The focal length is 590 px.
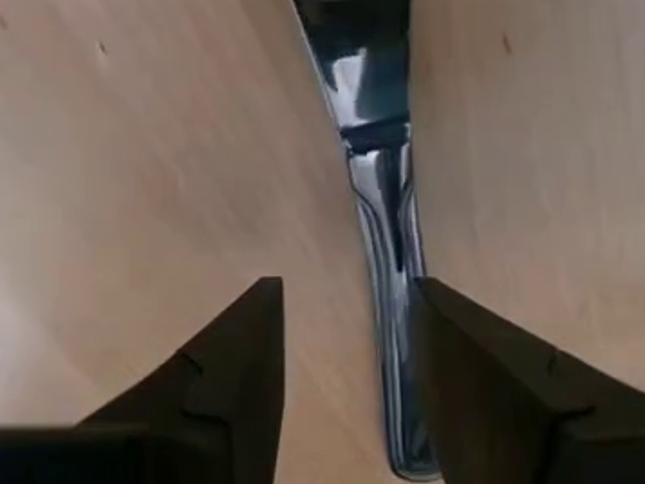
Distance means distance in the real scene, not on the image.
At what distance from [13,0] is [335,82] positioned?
0.167 feet

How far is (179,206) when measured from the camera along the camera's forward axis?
4.37 inches

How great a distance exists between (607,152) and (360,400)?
84mm

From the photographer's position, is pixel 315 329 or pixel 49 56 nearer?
pixel 49 56

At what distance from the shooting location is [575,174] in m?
0.113

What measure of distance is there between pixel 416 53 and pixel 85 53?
0.175 ft

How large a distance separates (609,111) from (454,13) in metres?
0.035

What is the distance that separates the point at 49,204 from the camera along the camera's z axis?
0.355 ft

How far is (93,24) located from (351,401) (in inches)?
4.27

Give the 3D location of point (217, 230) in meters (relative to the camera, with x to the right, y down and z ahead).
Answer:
(-0.021, -0.002, 0.115)

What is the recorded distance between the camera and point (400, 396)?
5.80 inches

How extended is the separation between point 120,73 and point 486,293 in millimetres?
89

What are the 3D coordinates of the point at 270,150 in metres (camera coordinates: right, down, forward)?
(-0.009, -0.017, 0.105)

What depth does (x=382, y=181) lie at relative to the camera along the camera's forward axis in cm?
10.8

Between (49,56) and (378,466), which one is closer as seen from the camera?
(49,56)

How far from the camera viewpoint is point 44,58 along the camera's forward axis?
3.55 inches

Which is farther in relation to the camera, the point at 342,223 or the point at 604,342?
the point at 604,342

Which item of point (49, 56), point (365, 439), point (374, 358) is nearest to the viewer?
point (49, 56)

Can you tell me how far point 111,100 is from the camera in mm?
96

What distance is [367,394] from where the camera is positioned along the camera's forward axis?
0.500ft

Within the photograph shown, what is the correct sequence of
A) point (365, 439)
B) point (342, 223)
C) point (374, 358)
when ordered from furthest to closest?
point (365, 439) → point (374, 358) → point (342, 223)

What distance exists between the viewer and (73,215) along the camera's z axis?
0.110 metres

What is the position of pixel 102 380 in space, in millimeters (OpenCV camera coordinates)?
(-54, 34, 141)
